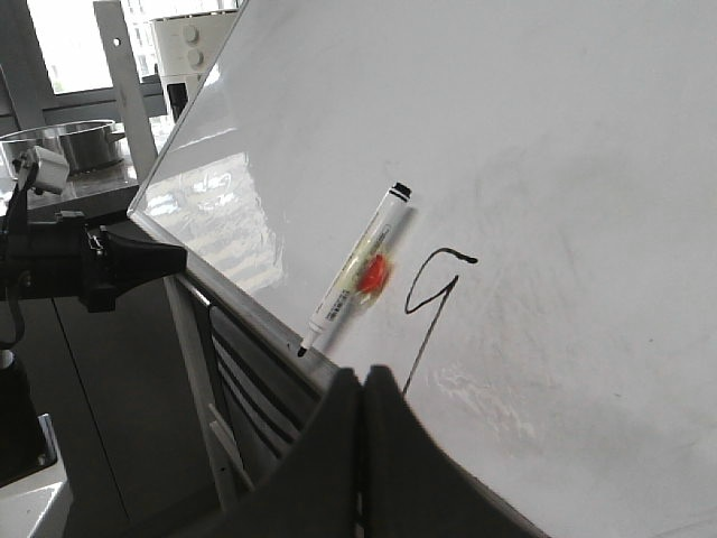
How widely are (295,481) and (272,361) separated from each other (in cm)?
39.4

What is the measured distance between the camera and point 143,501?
131.8 centimetres

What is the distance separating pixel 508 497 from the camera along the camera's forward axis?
0.261 m

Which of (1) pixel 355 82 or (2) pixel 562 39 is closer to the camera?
(2) pixel 562 39

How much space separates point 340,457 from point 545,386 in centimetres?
21.6

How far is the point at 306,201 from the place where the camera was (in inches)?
19.73

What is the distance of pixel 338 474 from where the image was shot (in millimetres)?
74

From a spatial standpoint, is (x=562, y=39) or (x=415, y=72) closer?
(x=562, y=39)

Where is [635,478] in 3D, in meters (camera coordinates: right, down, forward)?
(0.112, 0.091, 0.228)

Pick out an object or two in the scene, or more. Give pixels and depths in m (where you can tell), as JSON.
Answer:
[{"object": "whiteboard", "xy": [560, 168], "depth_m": 0.316}, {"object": "metal pot", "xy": [73, 139]}]

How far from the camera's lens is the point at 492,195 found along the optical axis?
344mm

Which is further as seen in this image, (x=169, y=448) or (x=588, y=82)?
(x=169, y=448)

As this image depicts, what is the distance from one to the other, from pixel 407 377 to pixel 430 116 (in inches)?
7.92

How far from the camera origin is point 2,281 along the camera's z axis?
41.9 centimetres

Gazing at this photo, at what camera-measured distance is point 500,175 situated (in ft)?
1.136

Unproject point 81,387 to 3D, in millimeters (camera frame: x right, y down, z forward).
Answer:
(-603, 278, 1184)

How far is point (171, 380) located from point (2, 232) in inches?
36.73

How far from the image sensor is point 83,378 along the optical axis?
118.2 centimetres
